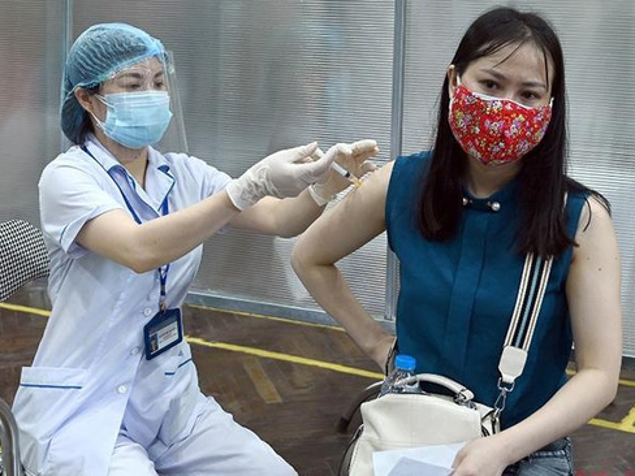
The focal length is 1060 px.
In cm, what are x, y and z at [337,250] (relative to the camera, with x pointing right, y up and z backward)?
(5, -3, -247)

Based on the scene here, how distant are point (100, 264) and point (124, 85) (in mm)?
465

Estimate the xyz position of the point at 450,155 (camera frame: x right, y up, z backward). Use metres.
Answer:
(0.29, 0.18, -2.29)

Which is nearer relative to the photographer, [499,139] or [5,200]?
[499,139]

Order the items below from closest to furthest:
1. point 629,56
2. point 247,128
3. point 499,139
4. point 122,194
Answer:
point 499,139, point 122,194, point 629,56, point 247,128

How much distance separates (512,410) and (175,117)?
11.2 feet

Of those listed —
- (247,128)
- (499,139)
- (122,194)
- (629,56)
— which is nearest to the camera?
(499,139)

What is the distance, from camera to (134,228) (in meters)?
2.34

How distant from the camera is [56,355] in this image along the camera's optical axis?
8.08 ft

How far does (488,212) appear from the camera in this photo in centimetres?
220

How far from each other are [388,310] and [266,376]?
76cm

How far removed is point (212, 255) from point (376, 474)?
3580mm

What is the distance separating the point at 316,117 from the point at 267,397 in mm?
1457

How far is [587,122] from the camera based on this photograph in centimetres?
457

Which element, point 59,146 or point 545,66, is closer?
point 545,66

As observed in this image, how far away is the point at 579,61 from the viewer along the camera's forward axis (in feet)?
14.9

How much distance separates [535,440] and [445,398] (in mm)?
194

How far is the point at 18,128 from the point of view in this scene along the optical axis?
596cm

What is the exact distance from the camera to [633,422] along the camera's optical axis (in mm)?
4172

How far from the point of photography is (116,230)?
235cm

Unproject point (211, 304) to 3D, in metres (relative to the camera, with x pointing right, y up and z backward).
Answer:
(-0.56, -0.35, -5.58)

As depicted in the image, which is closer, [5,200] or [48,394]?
[48,394]

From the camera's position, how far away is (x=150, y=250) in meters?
2.33
